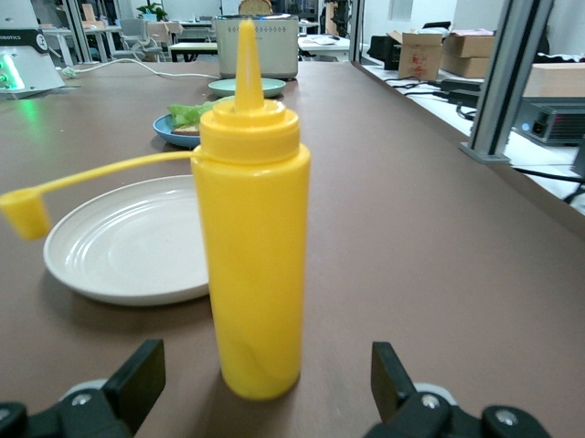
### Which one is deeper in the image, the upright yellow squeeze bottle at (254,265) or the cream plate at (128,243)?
the cream plate

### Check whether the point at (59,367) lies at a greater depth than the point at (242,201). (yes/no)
yes

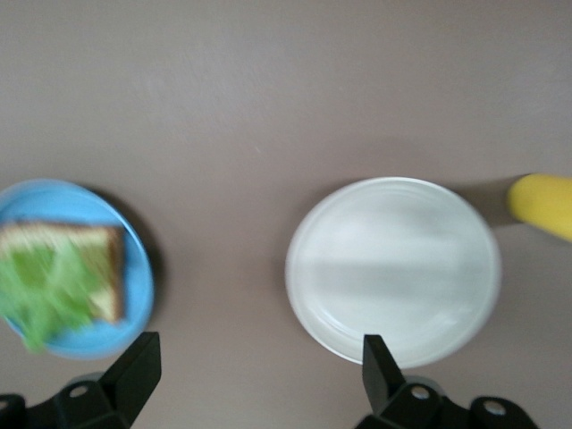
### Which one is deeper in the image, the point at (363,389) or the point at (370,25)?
the point at (363,389)

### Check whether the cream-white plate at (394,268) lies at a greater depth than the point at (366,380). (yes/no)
yes

